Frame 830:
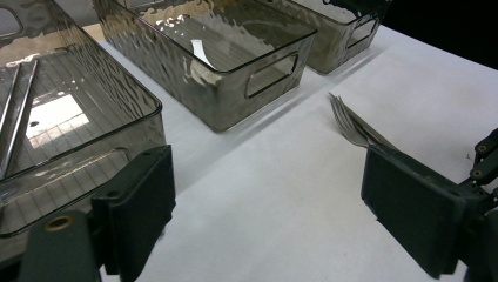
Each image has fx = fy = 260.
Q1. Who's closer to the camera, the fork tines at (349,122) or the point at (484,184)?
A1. the point at (484,184)

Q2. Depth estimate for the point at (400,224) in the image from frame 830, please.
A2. 7.9 centimetres

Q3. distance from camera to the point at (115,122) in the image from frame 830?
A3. 26.3 centimetres

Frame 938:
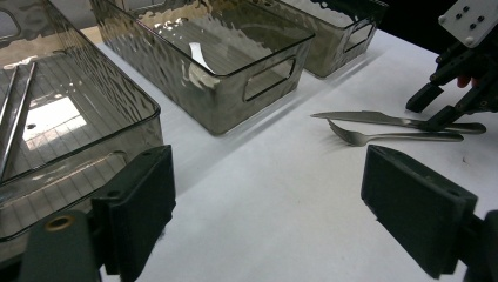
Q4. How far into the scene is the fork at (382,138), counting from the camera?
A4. 30.4 centimetres

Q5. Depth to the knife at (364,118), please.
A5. 32.3 centimetres

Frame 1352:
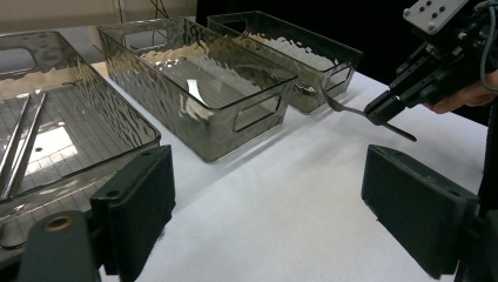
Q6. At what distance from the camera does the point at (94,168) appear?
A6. 17.7 centimetres

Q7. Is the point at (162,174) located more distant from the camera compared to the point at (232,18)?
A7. nope

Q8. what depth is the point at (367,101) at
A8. 48.1 centimetres

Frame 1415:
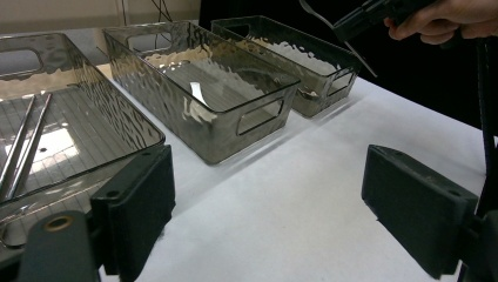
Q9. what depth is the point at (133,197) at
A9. 6.6 centimetres

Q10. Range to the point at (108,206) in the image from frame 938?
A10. 6.1 centimetres

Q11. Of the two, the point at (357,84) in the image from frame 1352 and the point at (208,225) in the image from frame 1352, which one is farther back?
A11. the point at (357,84) in the image from frame 1352

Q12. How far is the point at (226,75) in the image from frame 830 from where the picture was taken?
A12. 21.8 centimetres

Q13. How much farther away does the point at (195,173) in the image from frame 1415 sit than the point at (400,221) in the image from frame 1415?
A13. 20.8 centimetres

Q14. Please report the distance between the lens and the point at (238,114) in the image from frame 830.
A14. 27.3 centimetres

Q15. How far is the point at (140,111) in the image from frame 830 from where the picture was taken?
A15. 22.4 centimetres

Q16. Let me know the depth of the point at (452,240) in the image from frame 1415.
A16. 6.5 centimetres

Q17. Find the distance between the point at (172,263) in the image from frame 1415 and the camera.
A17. 20.9 centimetres

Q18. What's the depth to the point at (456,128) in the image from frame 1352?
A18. 45.9 centimetres

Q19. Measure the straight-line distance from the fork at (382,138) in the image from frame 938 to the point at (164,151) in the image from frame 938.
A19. 28.5 centimetres

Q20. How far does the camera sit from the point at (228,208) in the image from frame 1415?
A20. 26.0 centimetres

